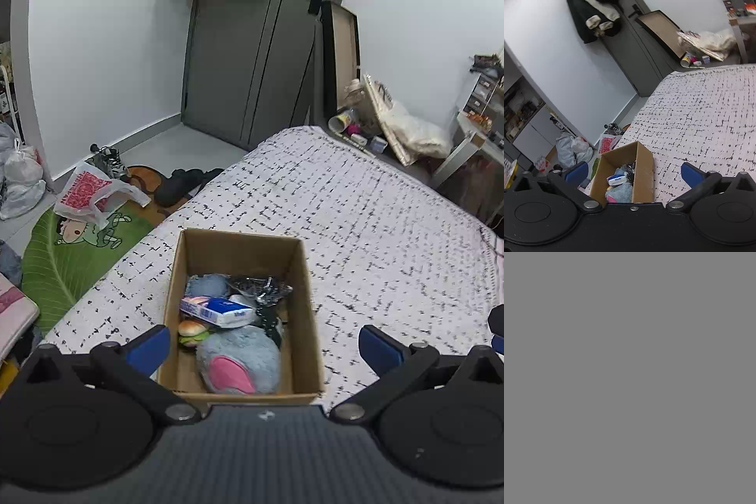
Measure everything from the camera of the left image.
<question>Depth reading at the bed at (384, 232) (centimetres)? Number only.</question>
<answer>54.2</answer>
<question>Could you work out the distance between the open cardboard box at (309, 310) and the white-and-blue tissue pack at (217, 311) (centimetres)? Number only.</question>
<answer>9.9</answer>
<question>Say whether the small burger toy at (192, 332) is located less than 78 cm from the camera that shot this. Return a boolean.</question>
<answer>True</answer>
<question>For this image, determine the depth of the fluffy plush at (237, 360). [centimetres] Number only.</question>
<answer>26.8</answer>
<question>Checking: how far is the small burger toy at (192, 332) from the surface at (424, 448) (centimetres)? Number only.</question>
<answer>29.6</answer>
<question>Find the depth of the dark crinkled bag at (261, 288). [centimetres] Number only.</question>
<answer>36.0</answer>
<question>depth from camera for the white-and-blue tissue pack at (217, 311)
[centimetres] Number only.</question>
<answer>30.0</answer>
